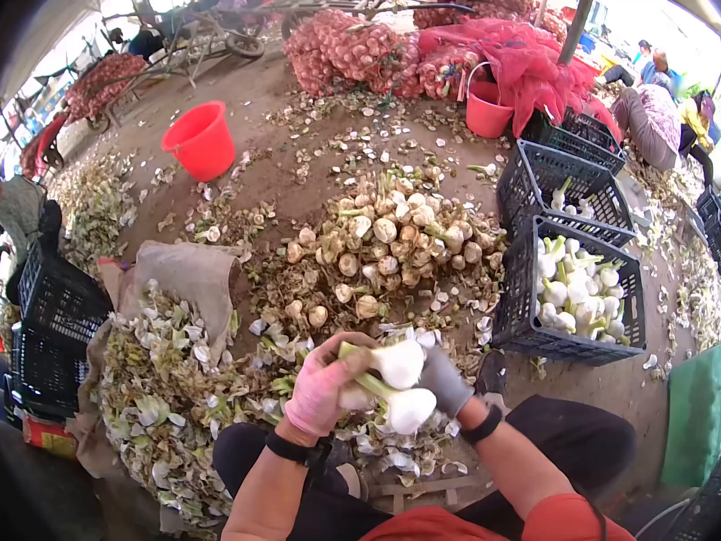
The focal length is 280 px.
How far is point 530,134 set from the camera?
3.178 ft

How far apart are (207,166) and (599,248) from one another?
4.501ft

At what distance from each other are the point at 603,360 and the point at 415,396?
0.772 meters

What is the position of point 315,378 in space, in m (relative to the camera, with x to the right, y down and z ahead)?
(-0.047, 0.110, 0.266)

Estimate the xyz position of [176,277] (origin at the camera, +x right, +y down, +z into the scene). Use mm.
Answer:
(-630, 26, 792)

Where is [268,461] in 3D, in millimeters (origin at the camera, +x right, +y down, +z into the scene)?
(-107, 212, 242)

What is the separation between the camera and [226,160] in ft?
3.182

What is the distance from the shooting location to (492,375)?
1.967ft

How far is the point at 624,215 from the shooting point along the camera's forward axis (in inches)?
24.19

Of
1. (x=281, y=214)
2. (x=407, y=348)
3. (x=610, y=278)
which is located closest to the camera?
(x=407, y=348)

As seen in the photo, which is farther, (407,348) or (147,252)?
(147,252)

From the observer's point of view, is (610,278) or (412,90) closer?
(610,278)

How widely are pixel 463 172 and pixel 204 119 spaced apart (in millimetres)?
1045

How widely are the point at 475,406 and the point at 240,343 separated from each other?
0.665m

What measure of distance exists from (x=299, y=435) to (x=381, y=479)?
0.487 m

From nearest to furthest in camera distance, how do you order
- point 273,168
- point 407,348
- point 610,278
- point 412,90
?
point 407,348 < point 610,278 < point 273,168 < point 412,90

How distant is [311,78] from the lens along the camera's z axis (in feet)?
3.679

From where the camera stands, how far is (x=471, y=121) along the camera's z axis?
102.5cm

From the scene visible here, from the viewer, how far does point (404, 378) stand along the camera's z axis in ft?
0.866

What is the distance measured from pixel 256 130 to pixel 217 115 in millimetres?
322

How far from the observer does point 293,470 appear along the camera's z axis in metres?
0.246

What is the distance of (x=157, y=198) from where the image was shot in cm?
104.1

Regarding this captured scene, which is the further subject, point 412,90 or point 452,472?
point 412,90
